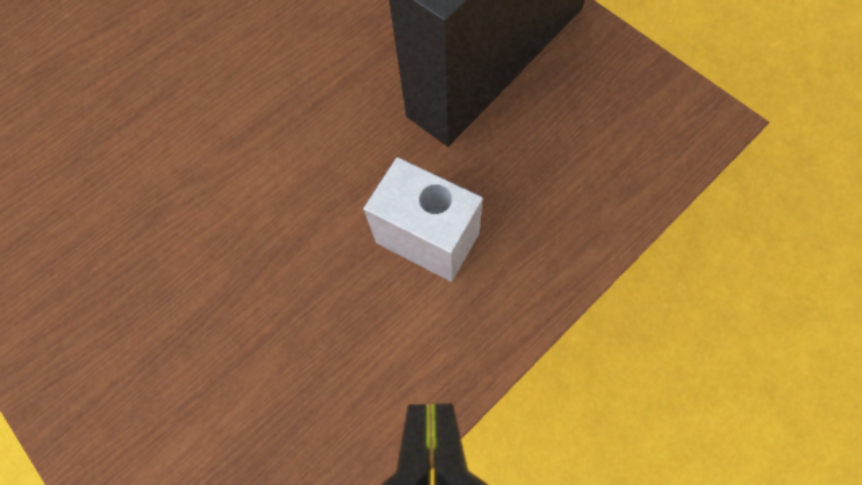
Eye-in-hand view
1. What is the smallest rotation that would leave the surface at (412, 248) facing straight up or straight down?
90°
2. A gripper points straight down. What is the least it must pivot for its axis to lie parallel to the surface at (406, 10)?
0°
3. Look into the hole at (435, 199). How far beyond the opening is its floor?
0.049 m
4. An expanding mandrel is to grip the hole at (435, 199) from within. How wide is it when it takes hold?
0.028 m
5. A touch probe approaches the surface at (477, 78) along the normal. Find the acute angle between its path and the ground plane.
0°
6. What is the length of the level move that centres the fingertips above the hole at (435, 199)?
0.193 m
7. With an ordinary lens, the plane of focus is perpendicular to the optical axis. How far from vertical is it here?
69°
